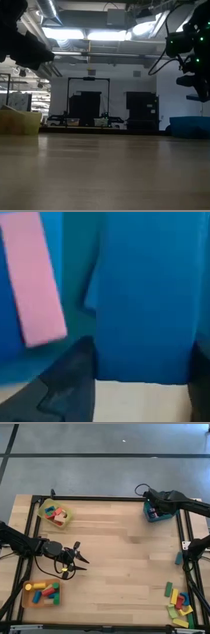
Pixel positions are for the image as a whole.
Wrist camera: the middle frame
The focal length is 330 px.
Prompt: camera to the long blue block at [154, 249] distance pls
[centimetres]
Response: roughly 8.9 centimetres

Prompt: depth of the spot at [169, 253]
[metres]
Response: roughly 0.089 metres

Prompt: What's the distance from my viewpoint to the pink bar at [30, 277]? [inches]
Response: roughly 7.4 inches

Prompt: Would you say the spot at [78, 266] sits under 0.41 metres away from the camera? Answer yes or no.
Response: yes

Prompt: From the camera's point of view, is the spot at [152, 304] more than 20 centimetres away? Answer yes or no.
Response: no

